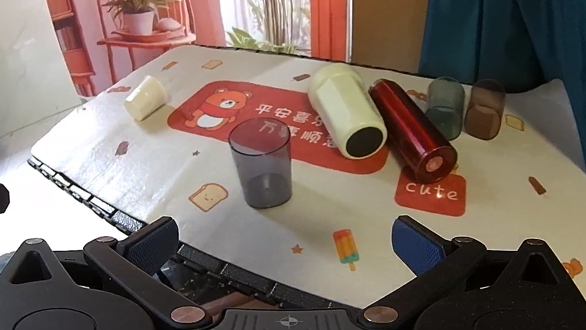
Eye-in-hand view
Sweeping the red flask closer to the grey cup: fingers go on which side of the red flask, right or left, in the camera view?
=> right
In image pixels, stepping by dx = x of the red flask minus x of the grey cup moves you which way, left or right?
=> right
